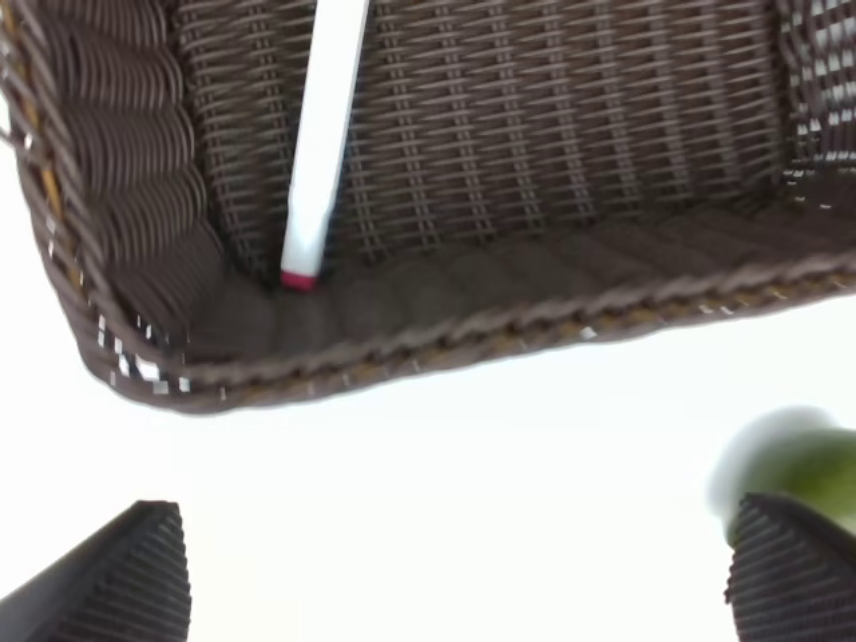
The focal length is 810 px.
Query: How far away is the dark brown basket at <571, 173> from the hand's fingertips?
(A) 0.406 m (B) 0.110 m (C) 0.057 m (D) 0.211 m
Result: D
